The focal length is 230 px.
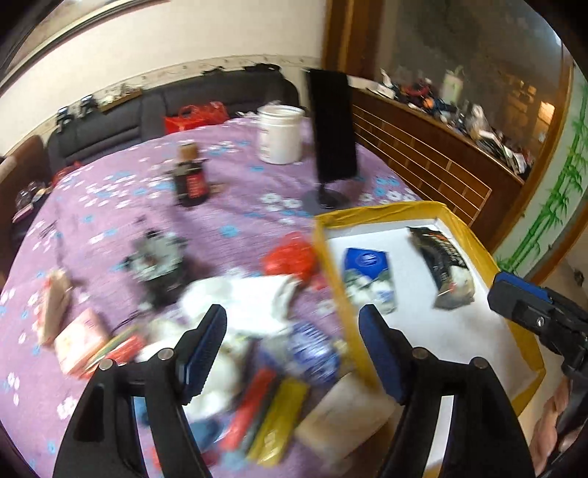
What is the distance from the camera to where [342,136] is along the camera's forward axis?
0.906 feet

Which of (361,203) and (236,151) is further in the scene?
(236,151)

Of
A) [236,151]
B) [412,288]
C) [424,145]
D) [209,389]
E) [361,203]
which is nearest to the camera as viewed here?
[209,389]

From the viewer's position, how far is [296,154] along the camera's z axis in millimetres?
425

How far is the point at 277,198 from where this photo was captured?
1.146 ft

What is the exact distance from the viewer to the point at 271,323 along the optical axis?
18.7 centimetres

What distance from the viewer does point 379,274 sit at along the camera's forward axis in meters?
0.23

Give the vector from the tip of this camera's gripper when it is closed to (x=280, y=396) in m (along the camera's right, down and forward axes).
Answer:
(-0.010, 0.084, 0.022)

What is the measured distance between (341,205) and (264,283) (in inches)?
7.85

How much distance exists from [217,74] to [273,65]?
41.8cm

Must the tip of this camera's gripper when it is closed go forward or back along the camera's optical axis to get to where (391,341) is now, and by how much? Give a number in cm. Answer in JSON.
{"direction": "back", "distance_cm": 5.1}

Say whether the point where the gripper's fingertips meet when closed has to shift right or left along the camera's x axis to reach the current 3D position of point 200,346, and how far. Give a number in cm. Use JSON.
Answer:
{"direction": "left", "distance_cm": 3.7}

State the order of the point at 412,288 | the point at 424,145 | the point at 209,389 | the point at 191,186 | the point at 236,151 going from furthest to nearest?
the point at 424,145 > the point at 236,151 > the point at 191,186 > the point at 412,288 > the point at 209,389

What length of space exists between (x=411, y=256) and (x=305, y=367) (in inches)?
8.17

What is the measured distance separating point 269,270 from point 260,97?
4.823ft

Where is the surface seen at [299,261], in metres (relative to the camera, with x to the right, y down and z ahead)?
(0.006, 0.015, 0.235)

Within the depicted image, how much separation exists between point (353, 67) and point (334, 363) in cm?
156.0

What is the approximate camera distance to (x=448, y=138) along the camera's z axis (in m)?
0.66

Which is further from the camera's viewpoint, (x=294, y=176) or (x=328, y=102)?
(x=294, y=176)

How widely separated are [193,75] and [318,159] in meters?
1.54

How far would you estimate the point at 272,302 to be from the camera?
0.20m

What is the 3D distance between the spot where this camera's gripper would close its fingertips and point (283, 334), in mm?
62

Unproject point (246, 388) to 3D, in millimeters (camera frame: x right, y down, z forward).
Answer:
(-38, 115, 156)

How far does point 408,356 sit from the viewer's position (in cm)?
7.0

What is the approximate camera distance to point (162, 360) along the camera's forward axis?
0.07 m

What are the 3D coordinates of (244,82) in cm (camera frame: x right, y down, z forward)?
(-32.0, -107.4, 116.5)

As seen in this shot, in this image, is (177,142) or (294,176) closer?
(294,176)
